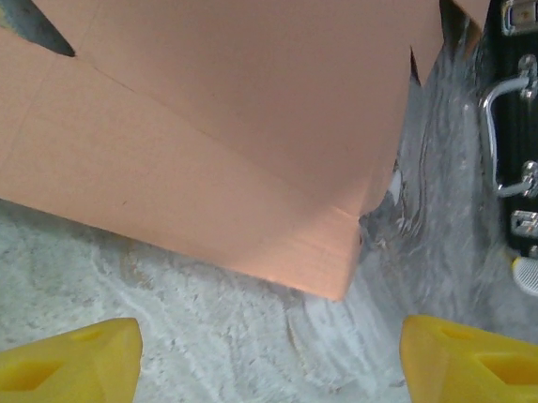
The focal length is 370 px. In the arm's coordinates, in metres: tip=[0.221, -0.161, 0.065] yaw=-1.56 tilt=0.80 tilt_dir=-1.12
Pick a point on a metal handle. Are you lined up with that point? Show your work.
Metal handle: pixel (524, 83)
Spot straight below the gripper: (165, 280)
Error right in the picture ≈ 0.295 m
Error up in the picture ≈ 0.096 m
Picture right, in the arm's axes = (cos(yaw), sin(yaw)) = (cos(-1.56), sin(-1.56)) = (0.011, -1.000)
Picture up, in the arm's axes = (-sin(yaw), cos(yaw)) = (1.000, 0.011)
Move = error right * picture right + error up * picture up = 0.295 * (0.011, -1.000) + 0.096 * (1.000, 0.011) = (0.099, -0.294) m
New position = tip + move = (0.221, -0.161) + (0.099, -0.294) = (0.320, -0.455) m
Length of the move = sqrt(0.099^2 + (-0.294)^2) = 0.310 m
Lined up (within 0.02 m)? 0.310 >= 0.02, so no
